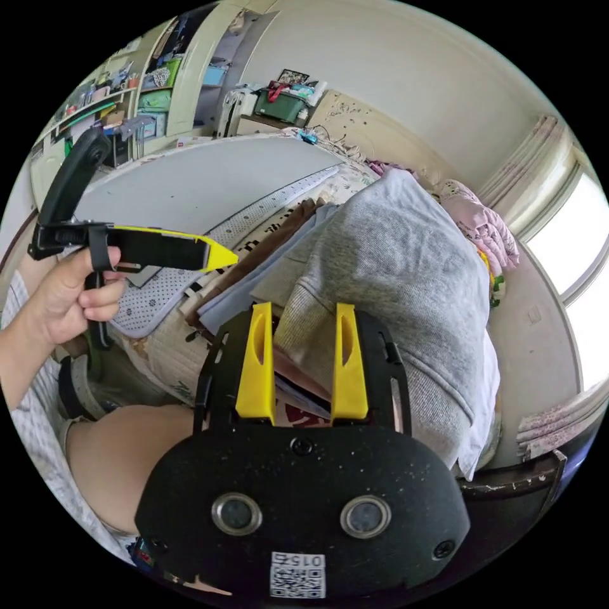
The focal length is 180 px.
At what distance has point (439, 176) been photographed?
1.52 m
